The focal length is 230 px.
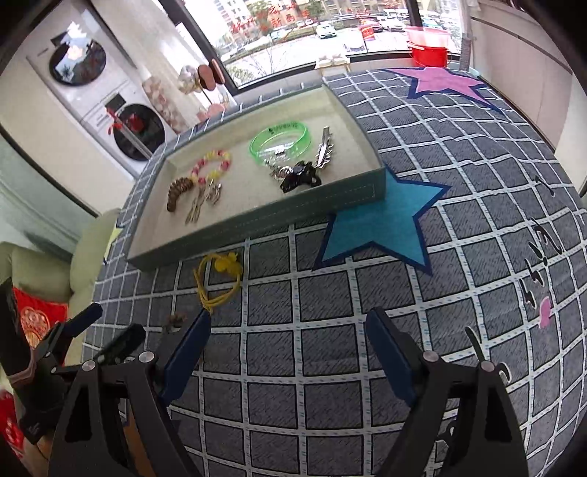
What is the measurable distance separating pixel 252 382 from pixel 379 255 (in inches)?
5.21

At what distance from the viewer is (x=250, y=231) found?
0.652 feet

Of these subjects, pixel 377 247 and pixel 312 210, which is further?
pixel 312 210

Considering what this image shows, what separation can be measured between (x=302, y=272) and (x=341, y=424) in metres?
0.116

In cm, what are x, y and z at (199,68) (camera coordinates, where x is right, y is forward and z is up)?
(-63.7, 114.1, 131.9)

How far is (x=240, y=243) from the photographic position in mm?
210

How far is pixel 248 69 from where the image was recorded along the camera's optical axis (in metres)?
1.509

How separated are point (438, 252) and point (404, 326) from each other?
0.060m

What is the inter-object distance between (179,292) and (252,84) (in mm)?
2073

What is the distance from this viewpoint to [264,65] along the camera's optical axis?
4.856ft

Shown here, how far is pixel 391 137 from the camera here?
20.7cm

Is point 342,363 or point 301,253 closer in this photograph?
point 342,363

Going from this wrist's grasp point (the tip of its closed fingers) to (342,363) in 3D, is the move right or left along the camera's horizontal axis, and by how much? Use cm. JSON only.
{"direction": "right", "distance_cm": 3.5}

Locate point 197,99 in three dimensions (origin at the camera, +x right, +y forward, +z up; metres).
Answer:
(-0.767, 1.506, 1.299)

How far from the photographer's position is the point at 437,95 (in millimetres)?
217

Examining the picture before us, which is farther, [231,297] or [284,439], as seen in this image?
[231,297]

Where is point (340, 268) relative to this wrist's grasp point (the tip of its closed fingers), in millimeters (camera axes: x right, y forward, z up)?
(38, 34, 23)

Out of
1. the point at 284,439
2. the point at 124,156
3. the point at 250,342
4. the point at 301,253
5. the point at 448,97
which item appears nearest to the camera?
the point at 284,439

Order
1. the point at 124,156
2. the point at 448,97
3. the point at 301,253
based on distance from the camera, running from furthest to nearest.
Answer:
1. the point at 124,156
2. the point at 448,97
3. the point at 301,253

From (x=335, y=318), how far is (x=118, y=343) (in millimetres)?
166

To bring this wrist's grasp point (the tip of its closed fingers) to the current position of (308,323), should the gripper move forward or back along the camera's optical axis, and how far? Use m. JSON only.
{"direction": "forward", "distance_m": 0.023}

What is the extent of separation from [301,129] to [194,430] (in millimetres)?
340

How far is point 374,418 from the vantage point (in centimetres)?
10.5

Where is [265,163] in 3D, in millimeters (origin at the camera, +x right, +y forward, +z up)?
(-25, 244, 99)

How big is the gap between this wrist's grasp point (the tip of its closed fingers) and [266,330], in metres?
0.042

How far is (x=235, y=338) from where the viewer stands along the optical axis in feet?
0.543

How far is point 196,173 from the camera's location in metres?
0.300
